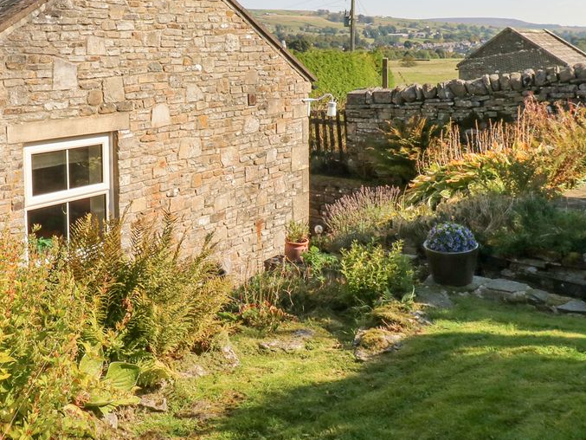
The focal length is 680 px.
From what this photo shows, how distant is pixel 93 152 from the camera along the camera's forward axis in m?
8.33

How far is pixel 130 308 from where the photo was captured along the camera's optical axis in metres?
5.94

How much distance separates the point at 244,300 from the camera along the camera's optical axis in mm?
8924

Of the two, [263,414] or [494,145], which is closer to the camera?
[263,414]

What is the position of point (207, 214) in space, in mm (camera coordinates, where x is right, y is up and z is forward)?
(-1299, 104, 10067)

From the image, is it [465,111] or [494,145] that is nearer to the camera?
[494,145]

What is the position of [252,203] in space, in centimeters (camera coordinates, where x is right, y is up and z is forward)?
(-69, 28, 1097)

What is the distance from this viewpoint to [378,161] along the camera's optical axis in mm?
16058

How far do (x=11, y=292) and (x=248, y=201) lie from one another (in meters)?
6.87

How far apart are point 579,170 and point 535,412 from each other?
8.38 m

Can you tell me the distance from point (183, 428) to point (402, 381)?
1878 mm

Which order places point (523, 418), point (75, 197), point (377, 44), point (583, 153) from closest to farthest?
point (523, 418) → point (75, 197) → point (583, 153) → point (377, 44)

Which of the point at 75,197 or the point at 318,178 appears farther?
the point at 318,178

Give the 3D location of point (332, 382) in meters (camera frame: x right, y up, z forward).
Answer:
(0.31, -1.37, 6.20)

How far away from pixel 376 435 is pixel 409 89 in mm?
12505

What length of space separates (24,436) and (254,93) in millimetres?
7598

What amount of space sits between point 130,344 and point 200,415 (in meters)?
1.13

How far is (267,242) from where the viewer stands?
11422 millimetres

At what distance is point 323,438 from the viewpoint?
5085 millimetres

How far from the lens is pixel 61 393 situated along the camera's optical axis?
167 inches

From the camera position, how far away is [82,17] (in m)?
7.73

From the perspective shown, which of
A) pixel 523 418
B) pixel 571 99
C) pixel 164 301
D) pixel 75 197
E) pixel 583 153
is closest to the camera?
pixel 523 418

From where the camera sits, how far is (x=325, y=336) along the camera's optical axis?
7559mm
